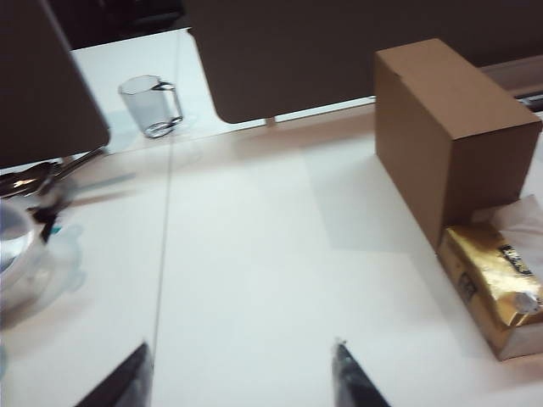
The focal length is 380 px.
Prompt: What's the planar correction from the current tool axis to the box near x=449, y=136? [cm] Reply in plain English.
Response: Aligning the claw with the box near x=449, y=136 in the gripper frame takes 17.3 centimetres right and 4.6 centimetres down.

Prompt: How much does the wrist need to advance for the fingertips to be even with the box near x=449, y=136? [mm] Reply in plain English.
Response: In the gripper's forward direction, the gap from the tips to the box near x=449, y=136 measures 299 millimetres.

